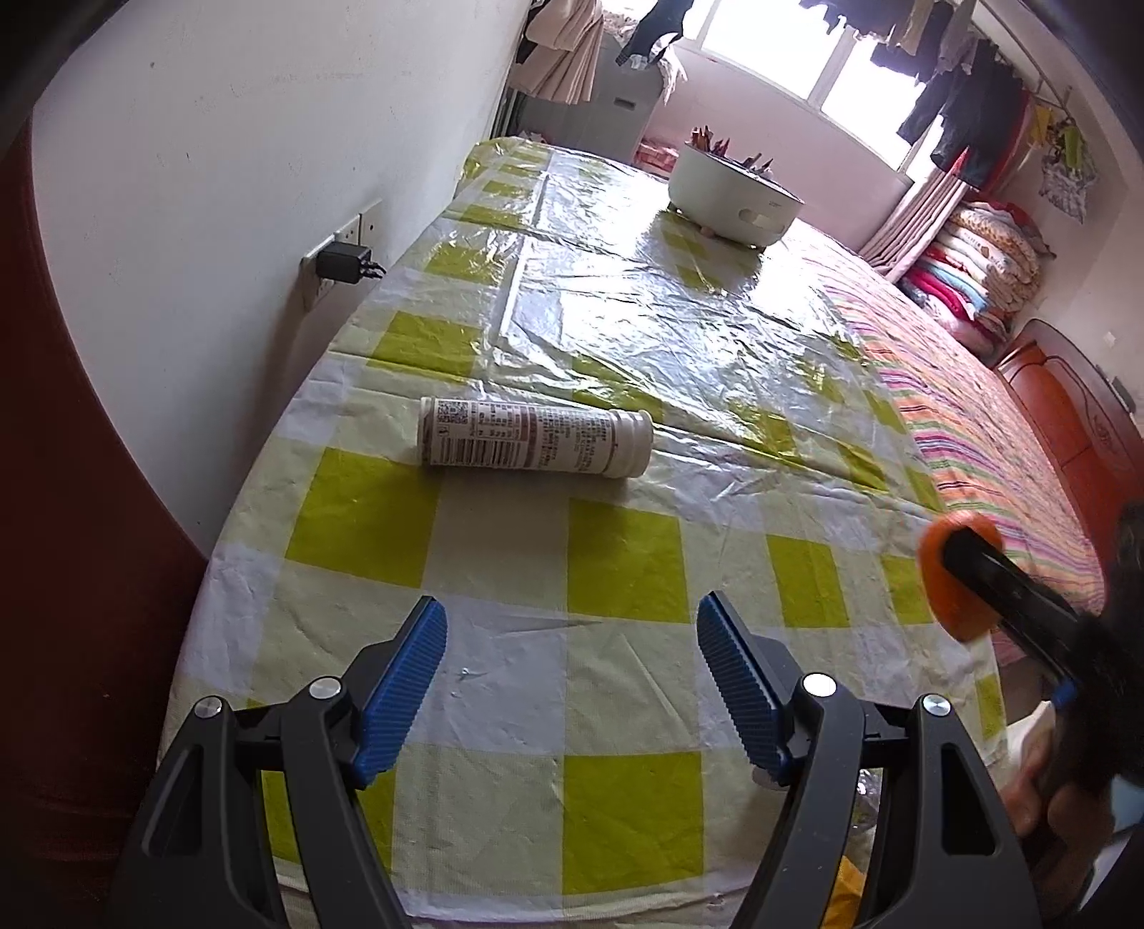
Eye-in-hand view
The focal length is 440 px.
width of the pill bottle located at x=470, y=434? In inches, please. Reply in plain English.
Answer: The pill bottle located at x=470, y=434 has a width of 1.0 inches.
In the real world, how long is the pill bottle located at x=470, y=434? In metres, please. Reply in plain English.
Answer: At full length, the pill bottle located at x=470, y=434 measures close to 0.098 metres.
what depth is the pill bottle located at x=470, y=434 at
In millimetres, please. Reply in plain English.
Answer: The pill bottle located at x=470, y=434 sits 168 millimetres from the camera.
